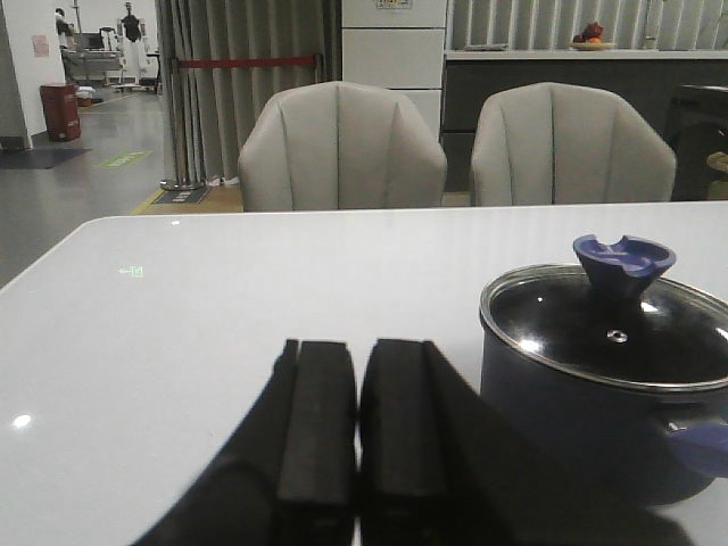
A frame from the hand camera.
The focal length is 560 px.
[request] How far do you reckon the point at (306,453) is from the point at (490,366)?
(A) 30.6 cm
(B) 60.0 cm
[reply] (A)
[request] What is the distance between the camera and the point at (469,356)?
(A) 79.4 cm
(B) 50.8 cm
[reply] (B)
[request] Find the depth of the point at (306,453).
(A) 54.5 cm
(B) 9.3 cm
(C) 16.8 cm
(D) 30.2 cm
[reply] (B)
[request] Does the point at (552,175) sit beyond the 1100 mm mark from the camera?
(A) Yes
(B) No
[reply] (A)
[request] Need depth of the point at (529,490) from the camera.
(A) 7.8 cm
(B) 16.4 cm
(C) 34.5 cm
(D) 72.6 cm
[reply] (A)
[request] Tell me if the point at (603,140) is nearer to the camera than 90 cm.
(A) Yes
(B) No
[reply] (B)
